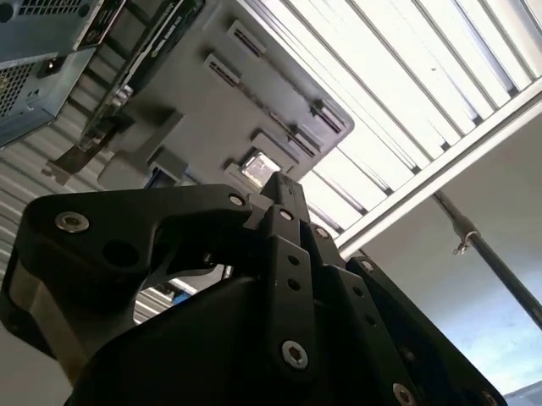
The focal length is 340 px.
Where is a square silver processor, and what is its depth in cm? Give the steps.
Pixel: (260, 167)
Edges: (250, 180), (269, 158)
Span in pixels = √((269 − 250)² + (180 − 158)²) = 29 px
Real span ≈ 3.3 cm
Distance = focal length × real span / span in pixels = 340 × 3.3 / 29 = 38.7 cm
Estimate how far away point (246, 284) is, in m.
0.086
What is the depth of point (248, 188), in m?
0.383
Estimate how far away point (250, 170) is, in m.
0.367
